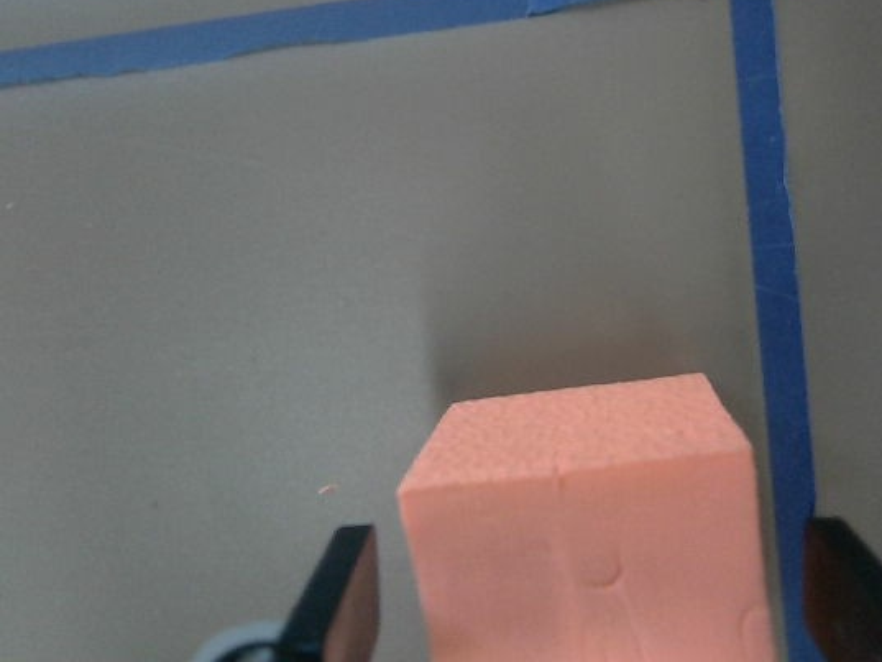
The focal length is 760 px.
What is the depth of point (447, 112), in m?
0.179
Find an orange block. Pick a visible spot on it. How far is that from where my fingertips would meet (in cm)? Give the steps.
Where the fingertips would meet: pixel (585, 545), depth ~ 16.0 cm
Orange block: pixel (582, 521), depth ~ 12.0 cm
Ahead = object depth - fingertip depth = 12.0 - 16.0 = -4.0 cm
Right of the fingertips ~ -0.4 cm
Down from the fingertips ~ -1.8 cm
Distance = sqrt(ahead**2 + right**2 + down**2) = sqrt((-4.0)**2 + (-0.4)**2 + (-1.8)**2) = 4.4 cm
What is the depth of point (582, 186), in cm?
17.8
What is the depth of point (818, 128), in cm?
17.3
